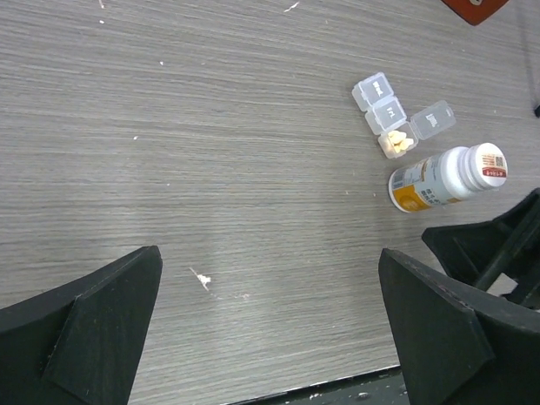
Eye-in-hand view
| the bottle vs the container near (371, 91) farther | container |
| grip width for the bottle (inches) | 1.8 |
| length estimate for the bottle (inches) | 4.3 |
